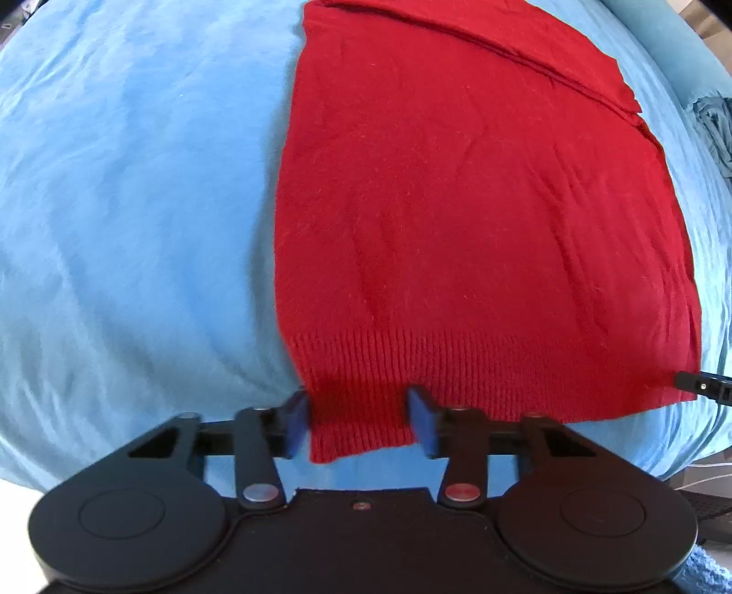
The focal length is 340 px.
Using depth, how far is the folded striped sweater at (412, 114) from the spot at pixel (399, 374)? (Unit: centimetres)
I'd need a view that shows the folded striped sweater, and this one doesn't.
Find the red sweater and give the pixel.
(480, 220)
